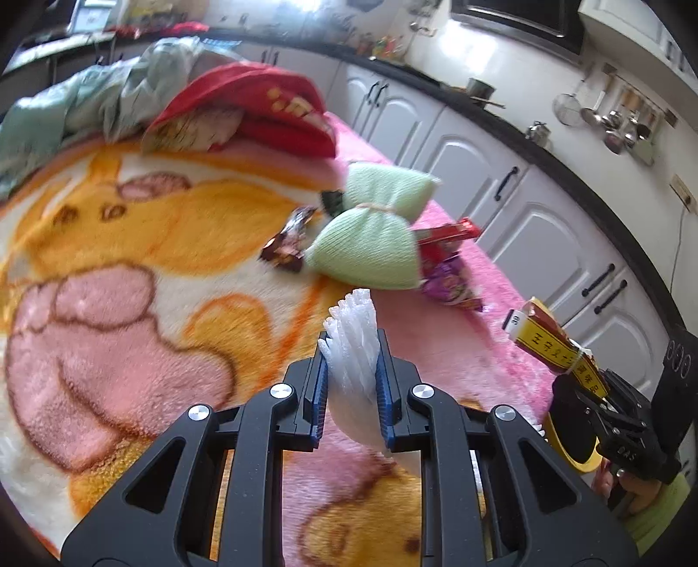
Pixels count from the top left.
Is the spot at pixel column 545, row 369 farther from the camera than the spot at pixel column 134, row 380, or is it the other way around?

the spot at pixel column 545, row 369

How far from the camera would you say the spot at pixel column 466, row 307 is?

~24.3 cm

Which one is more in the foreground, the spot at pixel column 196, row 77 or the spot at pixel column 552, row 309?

the spot at pixel column 196, row 77

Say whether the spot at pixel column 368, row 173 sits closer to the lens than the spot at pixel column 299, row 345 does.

no

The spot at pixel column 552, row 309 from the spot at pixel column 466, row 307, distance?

~60.3 cm

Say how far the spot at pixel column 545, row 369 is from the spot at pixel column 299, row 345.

~27.6 cm

